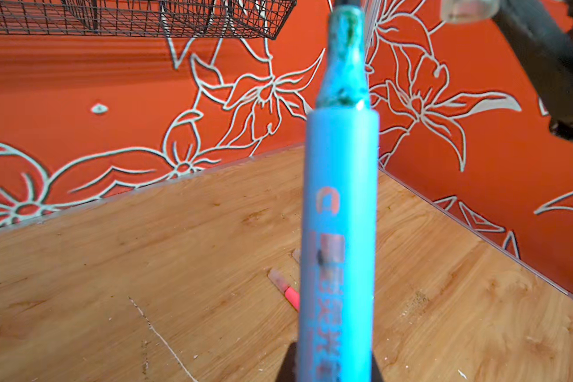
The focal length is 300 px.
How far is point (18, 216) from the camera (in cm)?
44.1
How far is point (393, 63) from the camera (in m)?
0.74
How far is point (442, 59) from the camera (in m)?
0.66
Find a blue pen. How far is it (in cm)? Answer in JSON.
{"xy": [343, 121], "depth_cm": 5.6}
